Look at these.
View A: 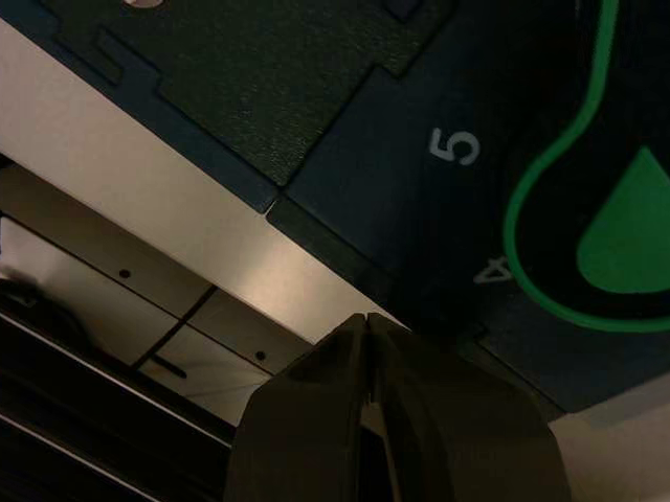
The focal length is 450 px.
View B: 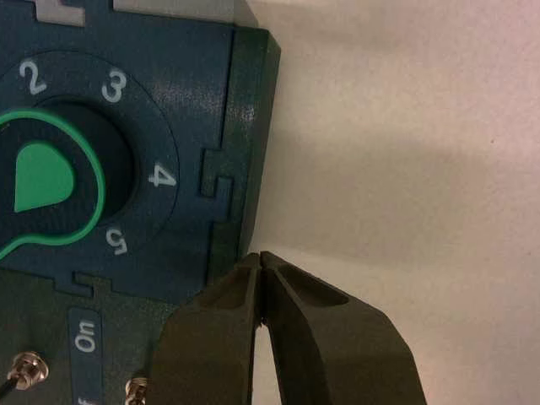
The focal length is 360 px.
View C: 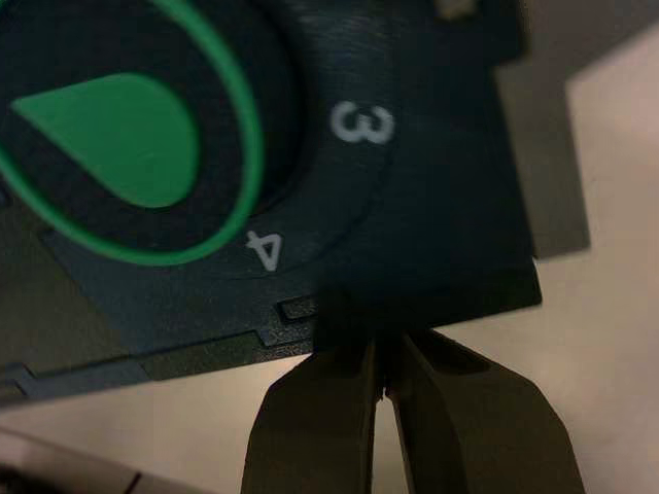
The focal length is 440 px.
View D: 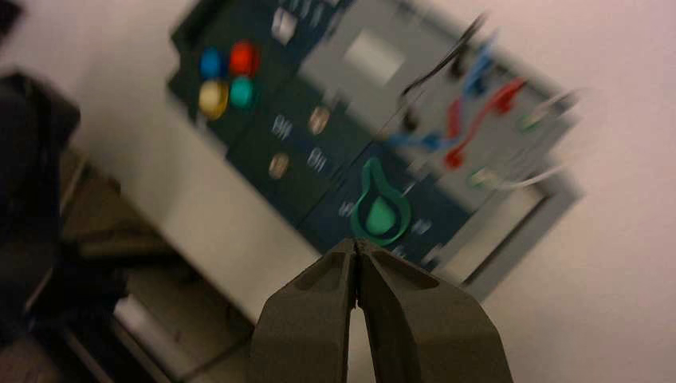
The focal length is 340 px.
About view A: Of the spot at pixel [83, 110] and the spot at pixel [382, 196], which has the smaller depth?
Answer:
Going with the spot at pixel [382, 196].
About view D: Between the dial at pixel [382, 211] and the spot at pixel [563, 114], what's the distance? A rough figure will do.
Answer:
My estimate is 6 inches.
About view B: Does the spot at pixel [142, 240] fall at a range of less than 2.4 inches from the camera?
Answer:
Nope
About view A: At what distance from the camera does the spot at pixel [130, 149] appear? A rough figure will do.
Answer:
It's 9 inches away.
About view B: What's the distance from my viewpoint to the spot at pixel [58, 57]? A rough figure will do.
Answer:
About 4 inches from the camera.
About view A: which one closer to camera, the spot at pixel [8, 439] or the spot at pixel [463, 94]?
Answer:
The closer one is the spot at pixel [463, 94].
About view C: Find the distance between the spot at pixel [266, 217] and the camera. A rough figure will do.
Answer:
I'd estimate 4 inches.
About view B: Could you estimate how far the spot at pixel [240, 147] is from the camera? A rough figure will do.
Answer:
I'd say 4 inches.
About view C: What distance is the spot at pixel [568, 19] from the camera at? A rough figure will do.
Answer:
I'd estimate 5 inches.
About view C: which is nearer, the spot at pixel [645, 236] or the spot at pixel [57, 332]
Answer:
The spot at pixel [57, 332], I think.
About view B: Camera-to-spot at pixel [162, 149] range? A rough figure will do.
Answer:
5 inches, roughly.
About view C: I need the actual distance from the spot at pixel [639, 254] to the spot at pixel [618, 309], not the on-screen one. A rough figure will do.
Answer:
Looks like 1 inch.
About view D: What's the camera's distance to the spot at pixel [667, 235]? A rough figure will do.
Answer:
That's 11 inches.
